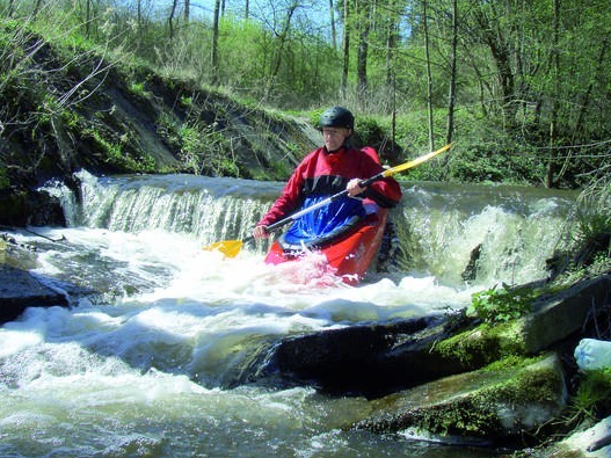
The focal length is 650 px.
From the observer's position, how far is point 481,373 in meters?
2.87

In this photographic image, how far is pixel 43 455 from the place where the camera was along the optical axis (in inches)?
96.7

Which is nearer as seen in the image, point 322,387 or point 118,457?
point 118,457

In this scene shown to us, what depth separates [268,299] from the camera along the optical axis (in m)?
4.94

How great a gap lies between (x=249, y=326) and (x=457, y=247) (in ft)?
9.54

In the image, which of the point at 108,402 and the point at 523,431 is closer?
the point at 523,431

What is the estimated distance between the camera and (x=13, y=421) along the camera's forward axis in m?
2.80

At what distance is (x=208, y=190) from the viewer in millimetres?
7454

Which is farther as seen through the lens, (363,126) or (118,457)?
(363,126)

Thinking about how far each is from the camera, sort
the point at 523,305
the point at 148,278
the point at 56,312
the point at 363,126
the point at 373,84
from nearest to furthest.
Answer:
the point at 523,305, the point at 56,312, the point at 148,278, the point at 363,126, the point at 373,84

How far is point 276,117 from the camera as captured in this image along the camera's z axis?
1374 centimetres

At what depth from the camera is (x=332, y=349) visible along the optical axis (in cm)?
334

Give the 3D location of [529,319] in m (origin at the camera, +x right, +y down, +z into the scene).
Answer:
(0.99, 0.40, 2.92)

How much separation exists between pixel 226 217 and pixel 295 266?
5.65 feet

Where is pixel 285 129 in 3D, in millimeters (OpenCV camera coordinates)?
(-418, -2102, 13739)

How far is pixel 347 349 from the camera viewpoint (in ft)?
11.0

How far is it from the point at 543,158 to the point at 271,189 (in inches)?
172

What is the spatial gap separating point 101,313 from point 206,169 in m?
6.42

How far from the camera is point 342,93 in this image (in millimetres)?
16214

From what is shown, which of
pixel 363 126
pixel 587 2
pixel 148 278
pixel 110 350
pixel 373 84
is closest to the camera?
pixel 110 350

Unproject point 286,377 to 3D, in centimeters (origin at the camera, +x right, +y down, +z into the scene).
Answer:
(-10, 76, 333)

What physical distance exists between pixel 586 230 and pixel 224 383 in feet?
7.07

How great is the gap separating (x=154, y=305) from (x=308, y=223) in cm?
179
